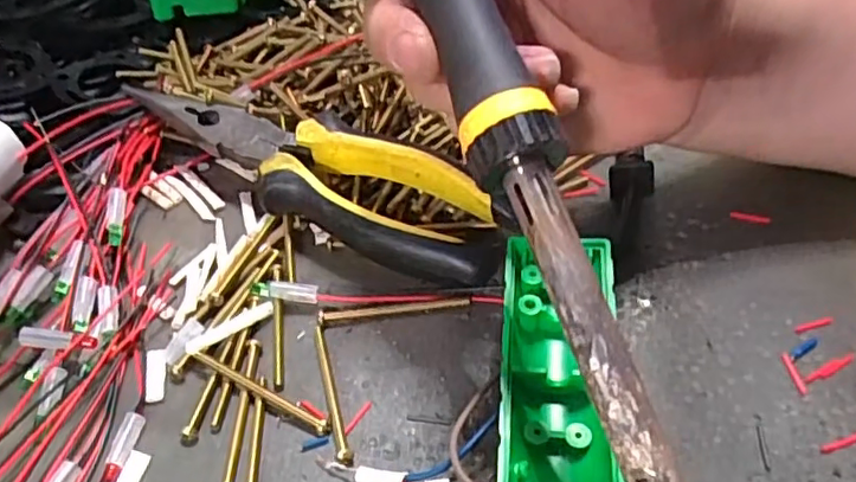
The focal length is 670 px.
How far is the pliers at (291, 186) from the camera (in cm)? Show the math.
Edge pixels: (123, 89), (503, 252)
Actual span across the view ≈ 17.0 cm
Span in the image = sqrt((503 - 123)^2 + (252 - 89)^2) = 413 px
Depth = focal length * actual span / span in the image = 670 * 17.0 / 413 = 27.6 cm
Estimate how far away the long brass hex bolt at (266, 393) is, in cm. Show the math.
Edge pixels: (189, 354), (328, 433)
Actual span across the view ≈ 5.5 cm
Span in the image = sqrt((328 - 189)^2 + (433 - 354)^2) = 160 px
Depth = focal length * actual span / span in the image = 670 * 5.5 / 160 = 23.0 cm
